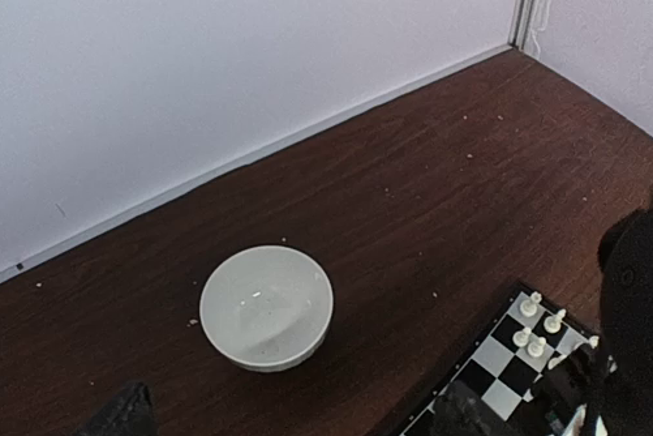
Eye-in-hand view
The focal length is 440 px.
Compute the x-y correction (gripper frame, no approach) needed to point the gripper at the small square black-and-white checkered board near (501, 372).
The gripper should go 19.0 cm to the right and 21.7 cm down.
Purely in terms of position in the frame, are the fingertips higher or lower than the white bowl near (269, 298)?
In the frame, the fingertips appear lower than the white bowl near (269, 298).
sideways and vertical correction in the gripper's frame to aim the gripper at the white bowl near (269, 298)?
To line the gripper up with the white bowl near (269, 298) in its own frame, it should move 2.5 cm to the left and 19.0 cm down.
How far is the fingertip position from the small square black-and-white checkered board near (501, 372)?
Close to 34.1 cm.
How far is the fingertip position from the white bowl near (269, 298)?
Close to 33.2 cm.
